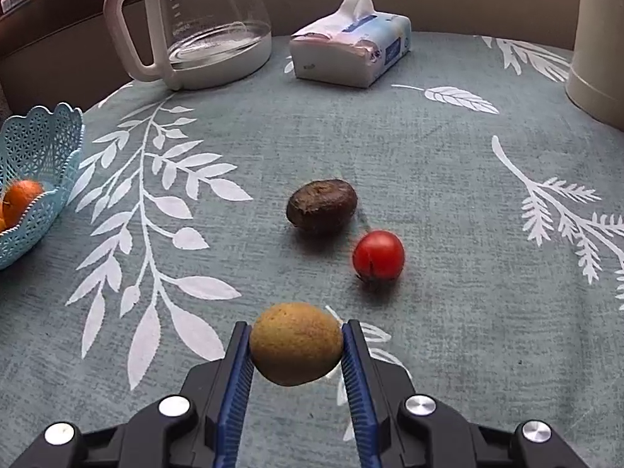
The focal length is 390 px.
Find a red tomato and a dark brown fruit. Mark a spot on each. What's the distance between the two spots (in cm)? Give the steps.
Red tomato: pixel (378, 256), depth ~ 18.8 cm
Dark brown fruit: pixel (321, 207), depth ~ 21.5 cm
Difference across the image ~ 3.7 cm
Depth difference = 21.5 - 18.8 = 2.7 cm
Total distance = sqrt(difference across the image**2 + depth difference**2) = sqrt(3.7**2 + 2.7**2) = 4.6 cm
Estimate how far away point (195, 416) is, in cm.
7.3
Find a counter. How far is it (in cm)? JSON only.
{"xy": [427, 133], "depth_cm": 28.2}
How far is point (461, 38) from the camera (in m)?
0.429
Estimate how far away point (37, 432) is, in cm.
15.3
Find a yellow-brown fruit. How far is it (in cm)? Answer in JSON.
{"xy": [296, 342], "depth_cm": 10.6}
